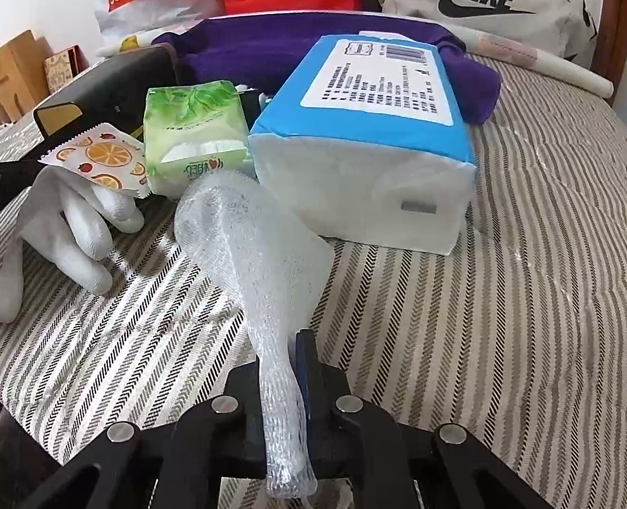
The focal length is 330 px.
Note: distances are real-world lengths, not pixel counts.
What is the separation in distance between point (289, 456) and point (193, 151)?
0.134m

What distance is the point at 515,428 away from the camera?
0.101 metres

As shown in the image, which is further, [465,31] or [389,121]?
[465,31]

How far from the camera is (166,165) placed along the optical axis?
140mm

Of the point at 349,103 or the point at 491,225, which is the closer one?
the point at 349,103

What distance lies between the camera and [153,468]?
5.8 centimetres

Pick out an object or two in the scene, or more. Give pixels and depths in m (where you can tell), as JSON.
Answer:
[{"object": "blue tissue pack", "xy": [366, 140], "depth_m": 0.112}, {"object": "white glove", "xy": [63, 232], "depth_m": 0.144}, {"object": "bubble-wrap pouch", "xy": [247, 254]}, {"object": "green tissue packet", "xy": [193, 135], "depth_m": 0.153}, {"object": "flat fruit-print packet", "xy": [101, 156], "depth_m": 0.146}, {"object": "rolled sheet", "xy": [545, 64], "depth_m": 0.319}]

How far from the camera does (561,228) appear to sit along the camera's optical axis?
0.162 meters

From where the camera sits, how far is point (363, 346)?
0.423ft

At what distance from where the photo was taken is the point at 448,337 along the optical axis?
0.422 feet

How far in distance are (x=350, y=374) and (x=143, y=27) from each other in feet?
2.044

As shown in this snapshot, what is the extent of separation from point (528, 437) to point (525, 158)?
0.192 metres

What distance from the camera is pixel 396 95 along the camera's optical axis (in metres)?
0.133

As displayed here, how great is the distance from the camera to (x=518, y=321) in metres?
0.130

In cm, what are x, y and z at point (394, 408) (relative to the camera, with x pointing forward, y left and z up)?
(11.3, -3.1, -5.7)

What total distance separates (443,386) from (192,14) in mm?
617

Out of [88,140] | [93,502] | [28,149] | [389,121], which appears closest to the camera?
[93,502]

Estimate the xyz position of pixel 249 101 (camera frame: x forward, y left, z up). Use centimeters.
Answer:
(20.5, 4.2, 10.3)
